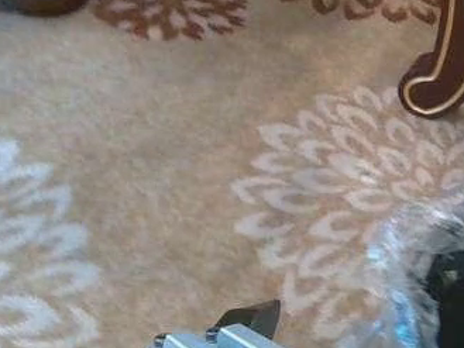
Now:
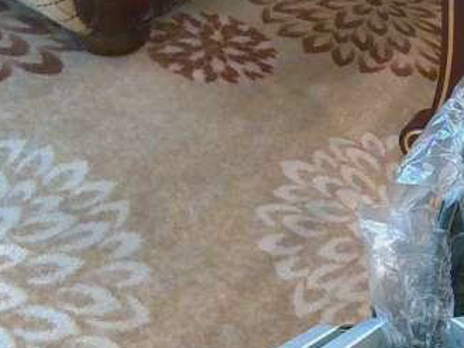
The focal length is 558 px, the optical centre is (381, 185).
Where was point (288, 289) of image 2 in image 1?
[275, 280]
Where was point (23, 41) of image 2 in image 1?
out of view
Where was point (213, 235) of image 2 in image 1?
[178, 221]
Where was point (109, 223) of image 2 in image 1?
[45, 215]
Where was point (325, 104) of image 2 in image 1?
[307, 58]
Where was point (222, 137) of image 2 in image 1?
[185, 102]
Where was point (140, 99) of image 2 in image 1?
[83, 64]
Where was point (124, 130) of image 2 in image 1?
[64, 101]
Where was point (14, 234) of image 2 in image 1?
out of view
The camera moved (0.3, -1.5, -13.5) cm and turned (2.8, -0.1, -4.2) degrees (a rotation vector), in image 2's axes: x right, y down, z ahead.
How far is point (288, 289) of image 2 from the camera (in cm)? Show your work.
In image 1: (275, 280)
Lens distortion: small
Corrected for the turn = (275, 280) rotated by (-2.8, 0.1, 4.2) degrees = (267, 300)
Disparity in x = 267 - 288 = -21 px
Pixels from centre = 267 - 381 = -114 px
Depth = (focal length × move right - pixels from centre × move ahead) / disparity = (558 × 0.3 - (-114) × (-13.5)) / (-21) = (167.4 - 1539) / (-21) = -1371.6 / (-21) = 65.3 cm
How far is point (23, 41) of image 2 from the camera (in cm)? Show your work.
In image 1: out of view, so can't triangulate
Depth ≈ 84.2 cm
